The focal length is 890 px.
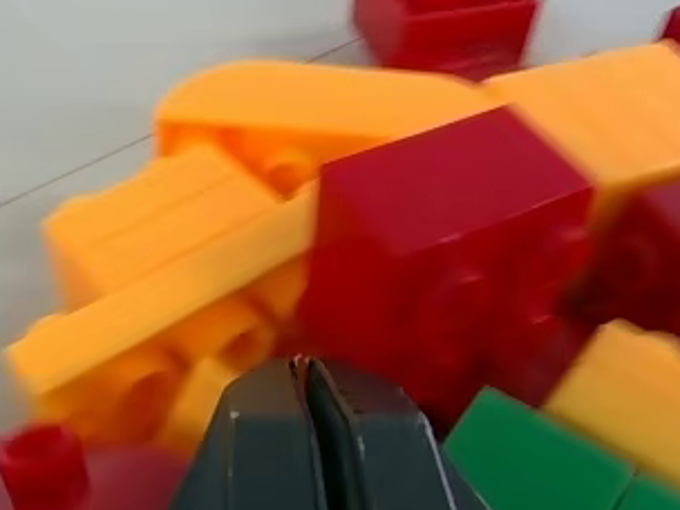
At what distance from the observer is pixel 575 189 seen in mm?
124

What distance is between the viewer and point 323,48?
0.735ft

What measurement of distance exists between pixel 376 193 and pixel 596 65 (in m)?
0.066

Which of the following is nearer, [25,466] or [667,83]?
[25,466]

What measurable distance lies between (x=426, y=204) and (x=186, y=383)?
1.57 inches

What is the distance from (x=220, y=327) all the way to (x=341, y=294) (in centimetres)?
1.7

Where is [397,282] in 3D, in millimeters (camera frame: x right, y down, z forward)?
(7, 4, 113)

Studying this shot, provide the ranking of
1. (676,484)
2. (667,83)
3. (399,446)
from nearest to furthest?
1. (399,446)
2. (676,484)
3. (667,83)

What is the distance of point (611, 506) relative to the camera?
4.01 inches

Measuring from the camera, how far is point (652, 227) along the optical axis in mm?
141

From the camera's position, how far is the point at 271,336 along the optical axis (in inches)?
5.01

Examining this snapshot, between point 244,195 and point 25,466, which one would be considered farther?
point 244,195

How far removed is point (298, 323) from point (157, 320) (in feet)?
0.074

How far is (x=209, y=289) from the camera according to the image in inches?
4.77

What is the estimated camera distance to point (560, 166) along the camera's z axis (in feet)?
0.416

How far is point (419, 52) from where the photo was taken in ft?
0.662

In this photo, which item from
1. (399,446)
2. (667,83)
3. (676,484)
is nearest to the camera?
(399,446)

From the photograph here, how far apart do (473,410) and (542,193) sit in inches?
1.23

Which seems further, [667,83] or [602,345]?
[667,83]

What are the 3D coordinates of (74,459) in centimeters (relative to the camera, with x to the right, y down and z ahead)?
(-2.9, 2.2, 9.2)

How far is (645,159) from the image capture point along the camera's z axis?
5.82 inches

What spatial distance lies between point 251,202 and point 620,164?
0.059 metres

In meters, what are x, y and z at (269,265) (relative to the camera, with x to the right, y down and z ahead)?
(-0.010, 0.002, 0.125)
